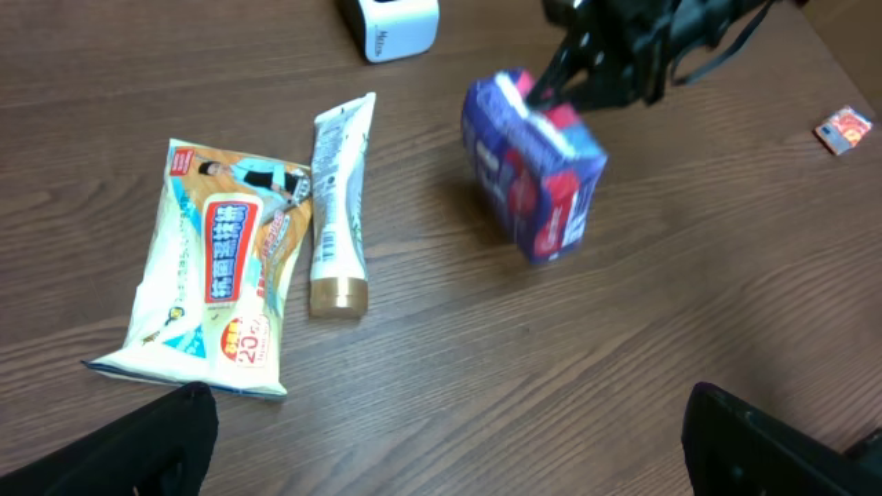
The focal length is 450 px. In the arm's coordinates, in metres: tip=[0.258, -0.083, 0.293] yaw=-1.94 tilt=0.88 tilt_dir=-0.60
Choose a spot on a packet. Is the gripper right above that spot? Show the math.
Packet: at (234, 214)
Where the gripper would land: (340, 425)
Gap right in the picture ≈ -0.102 m
Gap up in the picture ≈ 0.158 m
Picture right, in the arm's axes = (cos(yaw), sin(yaw)) = (cos(-1.94), sin(-1.94)) = (-0.361, -0.933)
Picture up, in the arm's axes = (-sin(yaw), cos(yaw)) = (0.933, -0.361)
Move = gap right · picture right + gap up · picture up = -0.102 · (-0.361, -0.933) + 0.158 · (0.933, -0.361) = (0.184, 0.038) m
New position = tip + move = (0.258, -0.083) + (0.184, 0.038) = (0.442, -0.045) m
Length of the move = √(0.184² + 0.038²) = 0.188 m
Lined up (within 0.02 m)? 0.188 ≥ 0.02, so no
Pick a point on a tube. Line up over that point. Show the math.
Tube: at (338, 276)
Where the gripper would land: (340, 425)
Gap right in the picture ≈ -0.015 m
Gap up in the picture ≈ 0.111 m
Picture right, in the arm's axes = (cos(yaw), sin(yaw)) = (cos(-1.94), sin(-1.94)) = (-0.361, -0.933)
Picture up, in the arm's axes = (-sin(yaw), cos(yaw)) = (0.933, -0.361)
Move = gap right · picture right + gap up · picture up = -0.015 · (-0.361, -0.933) + 0.111 · (0.933, -0.361) = (0.109, -0.026) m
New position = tip + move = (0.258, -0.083) + (0.109, -0.026) = (0.367, -0.109) m
Length of the move = √(0.109² + (-0.026)²) = 0.112 m
Lined up before the move (within 0.02 m)? 0.112 ≥ 0.02, so no
